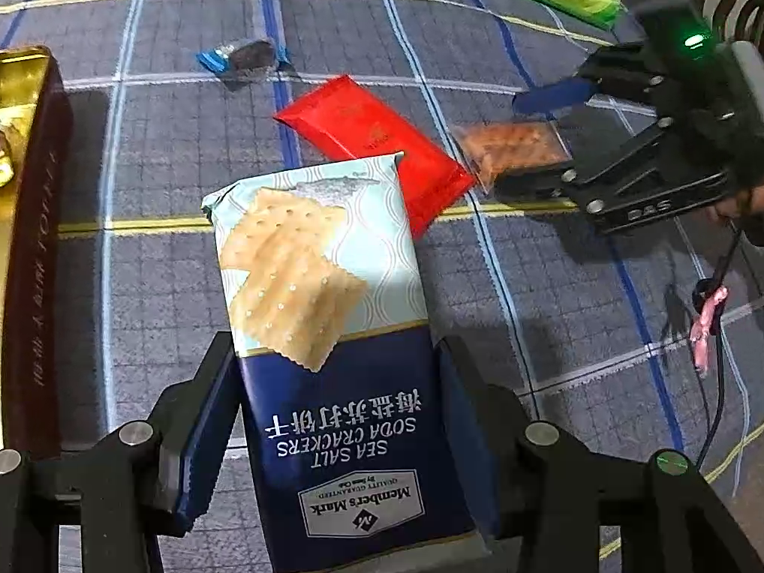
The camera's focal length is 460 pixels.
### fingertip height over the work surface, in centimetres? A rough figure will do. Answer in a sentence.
The tool tip's height over the work surface is 8 centimetres.

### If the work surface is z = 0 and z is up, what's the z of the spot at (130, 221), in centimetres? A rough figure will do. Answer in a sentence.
The spot at (130, 221) is 0 centimetres above the work surface.

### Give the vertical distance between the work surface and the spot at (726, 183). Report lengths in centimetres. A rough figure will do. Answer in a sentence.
Relative to the work surface, the height of the spot at (726, 183) is 12 centimetres.

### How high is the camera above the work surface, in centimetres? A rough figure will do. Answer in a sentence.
The lens's height over the work surface is 21 centimetres.

